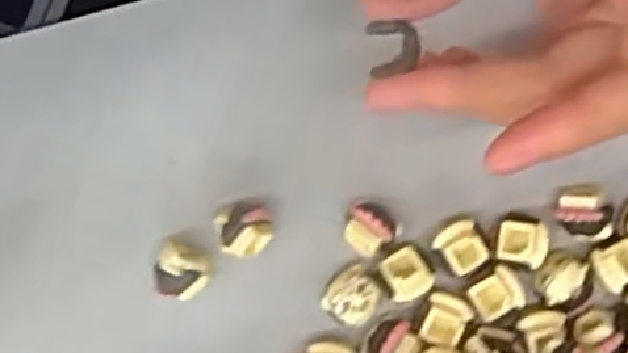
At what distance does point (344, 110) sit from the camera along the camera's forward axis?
0.285 meters

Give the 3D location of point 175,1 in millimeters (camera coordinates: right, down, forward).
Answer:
(-45, -56, 292)

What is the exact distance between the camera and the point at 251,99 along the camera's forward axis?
0.944 feet

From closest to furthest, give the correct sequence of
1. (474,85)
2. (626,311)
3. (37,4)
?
(474,85) → (626,311) → (37,4)

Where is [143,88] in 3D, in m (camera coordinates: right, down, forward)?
(-0.054, -0.028, 0.289)

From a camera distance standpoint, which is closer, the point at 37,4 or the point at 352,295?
the point at 352,295

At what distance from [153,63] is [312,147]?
0.189 ft

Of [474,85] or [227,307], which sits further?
[227,307]

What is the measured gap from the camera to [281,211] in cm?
28.4

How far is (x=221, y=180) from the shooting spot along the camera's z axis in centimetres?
28.5

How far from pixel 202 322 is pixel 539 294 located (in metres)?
0.100

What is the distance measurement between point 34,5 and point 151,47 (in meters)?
0.142

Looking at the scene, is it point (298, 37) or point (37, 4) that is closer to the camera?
point (298, 37)

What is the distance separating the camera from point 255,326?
0.278 metres

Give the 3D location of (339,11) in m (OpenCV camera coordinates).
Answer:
(0.008, -0.053, 0.290)

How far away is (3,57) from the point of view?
29.1 cm

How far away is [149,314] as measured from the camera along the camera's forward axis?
281mm

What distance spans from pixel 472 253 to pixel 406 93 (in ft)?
0.214

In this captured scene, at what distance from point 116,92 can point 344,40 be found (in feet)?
0.245

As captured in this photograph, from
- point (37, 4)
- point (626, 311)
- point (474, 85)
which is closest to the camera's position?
point (474, 85)

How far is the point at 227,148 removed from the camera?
28.6 cm

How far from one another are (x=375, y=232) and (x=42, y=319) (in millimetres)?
104

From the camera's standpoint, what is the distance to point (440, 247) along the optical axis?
0.266 metres
